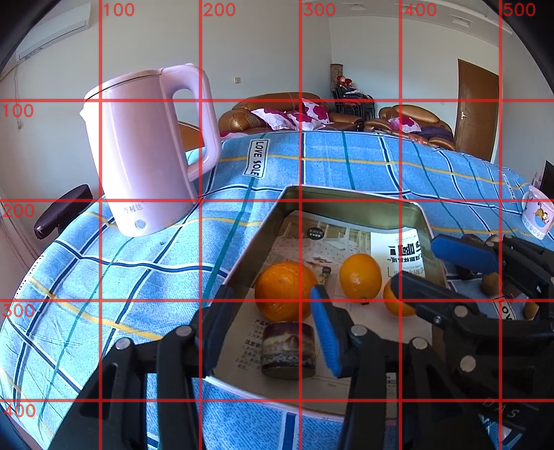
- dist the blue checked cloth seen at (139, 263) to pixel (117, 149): 5.6 inches
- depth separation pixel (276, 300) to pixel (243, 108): 77.9 inches
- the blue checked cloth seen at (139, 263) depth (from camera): 8.0 inches
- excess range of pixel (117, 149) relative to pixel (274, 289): 2.2 inches
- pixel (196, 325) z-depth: 3.3 inches
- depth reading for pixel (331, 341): 3.0 inches
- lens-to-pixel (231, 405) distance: 4.0 inches
